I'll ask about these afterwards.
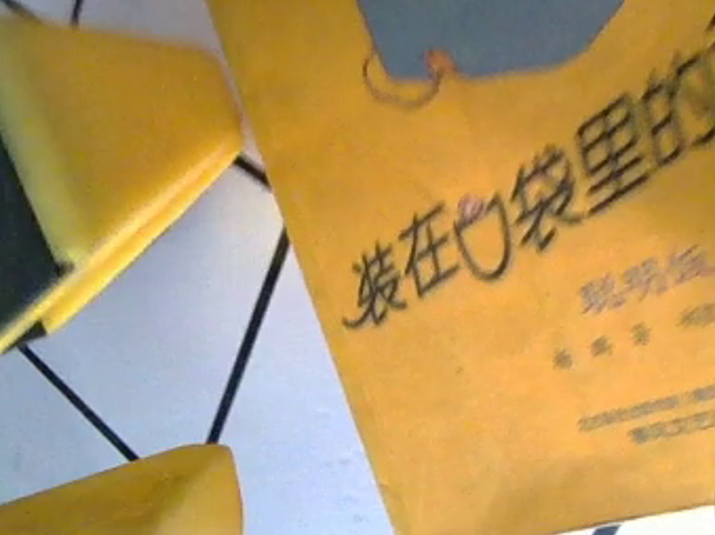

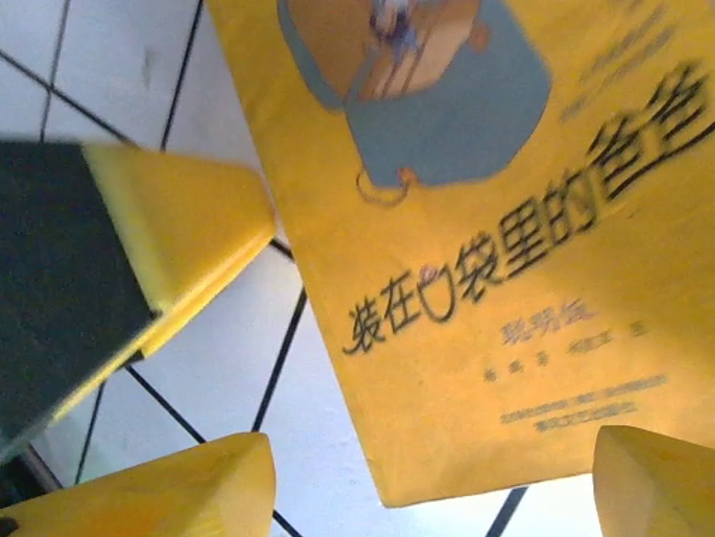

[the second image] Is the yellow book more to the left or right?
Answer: Right.
